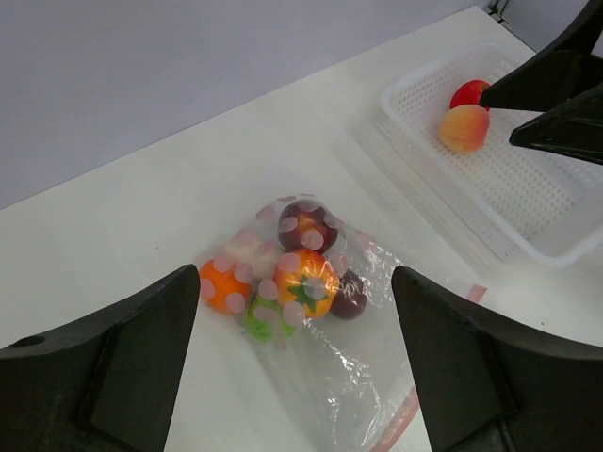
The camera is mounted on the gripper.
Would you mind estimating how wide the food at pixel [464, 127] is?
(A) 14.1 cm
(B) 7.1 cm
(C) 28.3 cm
(B)

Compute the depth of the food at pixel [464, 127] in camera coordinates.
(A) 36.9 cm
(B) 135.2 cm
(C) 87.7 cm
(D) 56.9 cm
(D)

